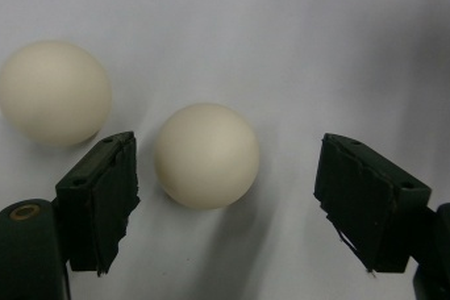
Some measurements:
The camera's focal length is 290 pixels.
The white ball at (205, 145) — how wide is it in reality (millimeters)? In reality, the white ball at (205, 145) is 37 mm wide.
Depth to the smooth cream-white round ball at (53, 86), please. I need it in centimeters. Measured from the camera, the smooth cream-white round ball at (53, 86) is 9.4 cm away.
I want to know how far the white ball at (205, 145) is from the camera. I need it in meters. The camera is separated from the white ball at (205, 145) by 0.093 m.
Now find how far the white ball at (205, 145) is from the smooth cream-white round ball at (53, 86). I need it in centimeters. The direct distance between the smooth cream-white round ball at (53, 86) and the white ball at (205, 145) works out to 5.4 cm.
